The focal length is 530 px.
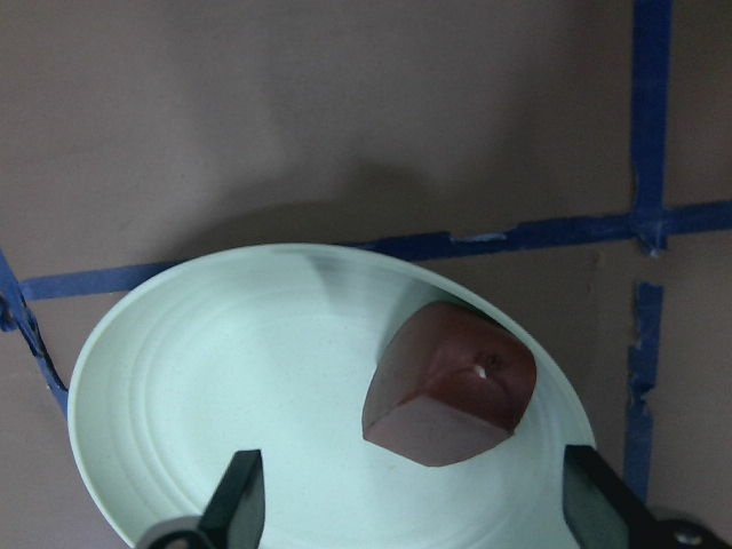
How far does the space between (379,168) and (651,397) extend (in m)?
0.131

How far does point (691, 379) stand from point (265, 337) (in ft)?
0.507

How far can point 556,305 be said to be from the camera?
0.182 meters

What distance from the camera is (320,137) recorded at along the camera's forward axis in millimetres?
166

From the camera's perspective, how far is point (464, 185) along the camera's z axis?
6.58 inches

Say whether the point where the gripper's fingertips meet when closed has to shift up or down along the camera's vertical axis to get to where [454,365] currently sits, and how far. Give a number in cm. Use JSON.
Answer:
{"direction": "up", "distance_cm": 3.4}

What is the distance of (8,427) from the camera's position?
24.1 centimetres

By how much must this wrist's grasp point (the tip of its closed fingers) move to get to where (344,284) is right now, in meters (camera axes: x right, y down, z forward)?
(-0.021, -0.055, 0.019)

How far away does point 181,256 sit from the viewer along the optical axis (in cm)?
19.0

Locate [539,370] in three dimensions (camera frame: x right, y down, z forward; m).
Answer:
(0.055, 0.030, 0.171)

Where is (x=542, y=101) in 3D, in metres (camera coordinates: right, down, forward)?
(0.050, -0.051, 0.154)

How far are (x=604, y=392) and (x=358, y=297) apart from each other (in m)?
0.098

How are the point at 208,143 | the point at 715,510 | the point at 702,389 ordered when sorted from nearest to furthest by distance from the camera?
the point at 208,143 < the point at 702,389 < the point at 715,510

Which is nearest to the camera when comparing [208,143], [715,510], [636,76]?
[636,76]

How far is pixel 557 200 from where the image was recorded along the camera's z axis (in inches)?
6.54

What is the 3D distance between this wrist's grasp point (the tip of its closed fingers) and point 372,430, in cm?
1.6

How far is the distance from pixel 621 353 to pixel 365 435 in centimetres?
9.5

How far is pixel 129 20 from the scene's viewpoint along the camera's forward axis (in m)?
0.157

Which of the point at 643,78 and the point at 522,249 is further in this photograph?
the point at 522,249

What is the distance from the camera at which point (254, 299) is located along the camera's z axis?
0.186m

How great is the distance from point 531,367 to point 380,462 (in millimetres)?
100

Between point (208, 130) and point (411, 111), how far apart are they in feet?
0.211

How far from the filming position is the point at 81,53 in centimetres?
16.3

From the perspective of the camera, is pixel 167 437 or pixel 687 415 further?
pixel 167 437

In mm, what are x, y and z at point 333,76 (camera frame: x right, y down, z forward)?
(-11, -60, 157)

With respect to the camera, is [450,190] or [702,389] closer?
[450,190]

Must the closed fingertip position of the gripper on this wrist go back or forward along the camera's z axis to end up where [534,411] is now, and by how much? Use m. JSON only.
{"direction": "forward", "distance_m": 0.029}
